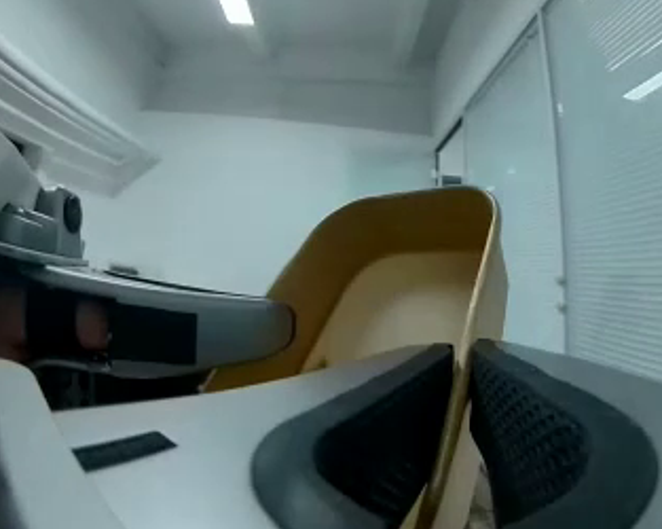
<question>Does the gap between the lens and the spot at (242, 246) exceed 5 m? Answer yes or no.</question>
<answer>no</answer>
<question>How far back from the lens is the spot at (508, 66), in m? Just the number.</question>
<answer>1.24</answer>
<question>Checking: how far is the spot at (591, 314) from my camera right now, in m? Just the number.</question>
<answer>0.76</answer>
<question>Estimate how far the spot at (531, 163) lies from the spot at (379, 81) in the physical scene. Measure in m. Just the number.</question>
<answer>2.44</answer>
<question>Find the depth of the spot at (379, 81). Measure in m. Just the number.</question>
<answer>2.98</answer>
